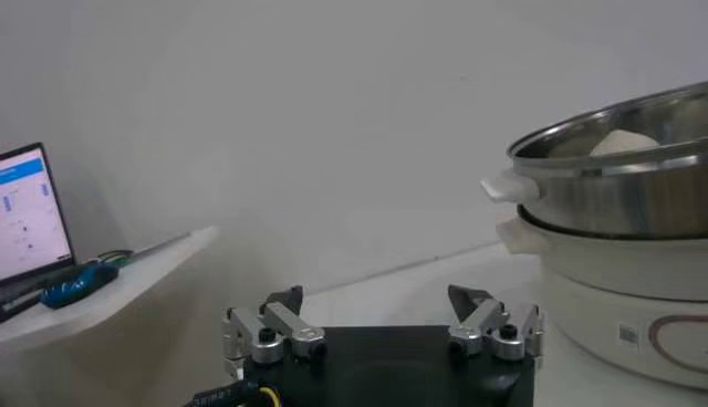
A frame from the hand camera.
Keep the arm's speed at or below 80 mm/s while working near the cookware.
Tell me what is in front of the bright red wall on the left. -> The wall is not red but a plain pale grey, and an open laptop is in front of it on the left.
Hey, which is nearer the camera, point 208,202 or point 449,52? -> point 449,52
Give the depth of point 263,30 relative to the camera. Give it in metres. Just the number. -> 0.65
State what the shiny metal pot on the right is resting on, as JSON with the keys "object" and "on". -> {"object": "metal pot", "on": "white cooker base"}
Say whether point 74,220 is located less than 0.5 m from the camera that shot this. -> No
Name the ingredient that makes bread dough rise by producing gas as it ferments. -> Yeast
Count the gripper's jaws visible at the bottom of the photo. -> Two jaws
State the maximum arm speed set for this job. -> The maximum arm speed is 80 mm/s.
